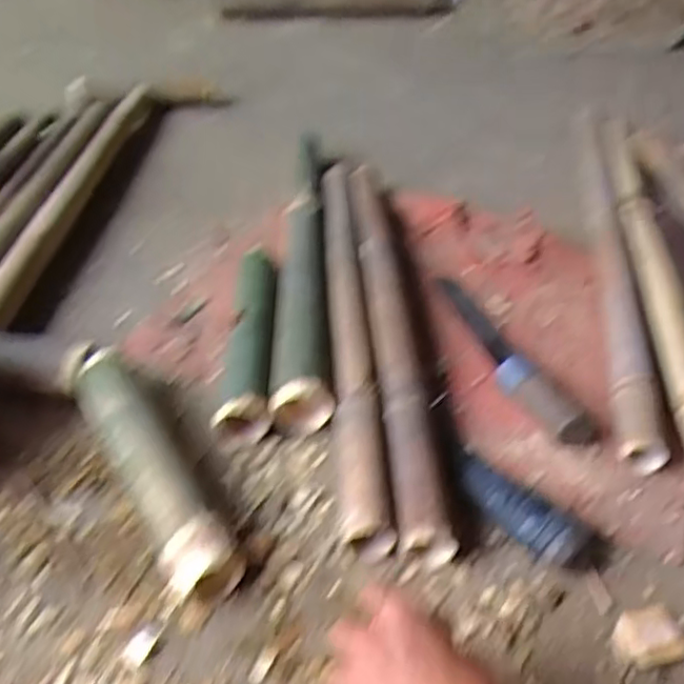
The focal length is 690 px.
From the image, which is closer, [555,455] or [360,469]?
[360,469]

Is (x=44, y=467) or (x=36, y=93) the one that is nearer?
(x=44, y=467)

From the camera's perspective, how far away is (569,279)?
80.4 cm

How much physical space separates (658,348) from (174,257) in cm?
60.5

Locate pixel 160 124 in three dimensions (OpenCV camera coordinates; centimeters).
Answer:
(-33.6, -40.3, 127.0)

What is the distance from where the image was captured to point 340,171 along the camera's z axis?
101.9cm

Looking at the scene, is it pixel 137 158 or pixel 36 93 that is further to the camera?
pixel 36 93

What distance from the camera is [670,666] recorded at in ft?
1.562

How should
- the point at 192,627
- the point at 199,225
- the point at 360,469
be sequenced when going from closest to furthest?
1. the point at 192,627
2. the point at 360,469
3. the point at 199,225

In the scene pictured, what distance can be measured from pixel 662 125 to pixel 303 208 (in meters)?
0.663

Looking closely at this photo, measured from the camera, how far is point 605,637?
49.7 cm

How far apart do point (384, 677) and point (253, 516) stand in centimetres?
27.2

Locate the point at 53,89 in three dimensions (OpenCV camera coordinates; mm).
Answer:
(-753, -657, 1785)

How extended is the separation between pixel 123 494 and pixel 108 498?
14 millimetres

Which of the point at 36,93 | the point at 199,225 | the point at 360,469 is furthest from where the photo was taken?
the point at 36,93

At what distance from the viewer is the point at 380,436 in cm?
59.0

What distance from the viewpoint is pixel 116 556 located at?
0.548m

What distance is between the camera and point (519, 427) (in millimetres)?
630

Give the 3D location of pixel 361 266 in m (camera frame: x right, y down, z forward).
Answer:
(0.023, -0.088, 0.798)

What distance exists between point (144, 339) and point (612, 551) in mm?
495

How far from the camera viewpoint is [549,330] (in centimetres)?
75.0

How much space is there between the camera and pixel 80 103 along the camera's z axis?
1298mm

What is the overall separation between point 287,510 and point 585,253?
50.0cm
